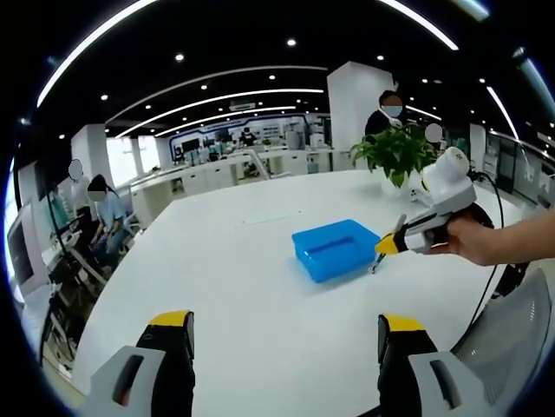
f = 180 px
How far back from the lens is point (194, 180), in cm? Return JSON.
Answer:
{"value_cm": 247.8}
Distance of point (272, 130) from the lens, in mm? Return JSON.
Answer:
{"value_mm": 4912}
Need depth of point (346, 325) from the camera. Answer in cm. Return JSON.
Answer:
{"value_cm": 24.7}
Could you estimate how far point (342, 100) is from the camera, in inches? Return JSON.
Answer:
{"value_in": 108.4}
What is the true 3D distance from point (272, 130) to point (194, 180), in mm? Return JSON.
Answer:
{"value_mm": 3372}
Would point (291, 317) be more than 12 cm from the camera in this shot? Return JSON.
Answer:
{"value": true}
